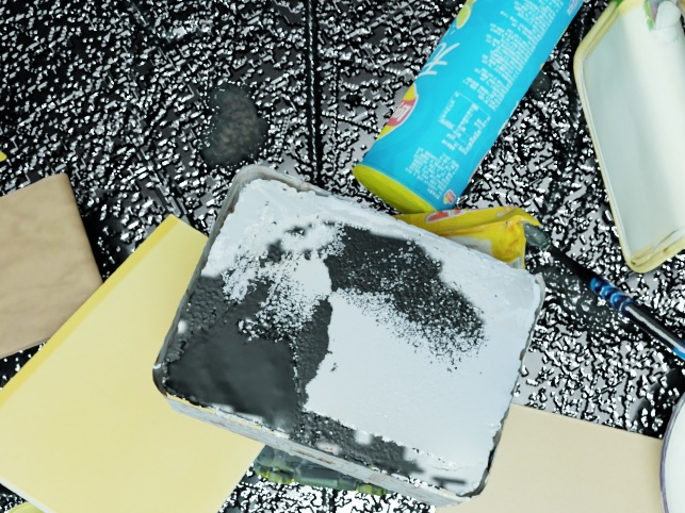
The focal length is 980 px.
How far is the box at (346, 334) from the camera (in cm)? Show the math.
Edge pixels: (192, 274), (512, 398)
Real size ≈ 19.8 cm
Size in the image = sqrt((512 - 192)^2 + (398 - 274)^2) = 343 px
Depth = focal length * real size / size in the image = 980 * 19.8 / 343 = 56.6 cm
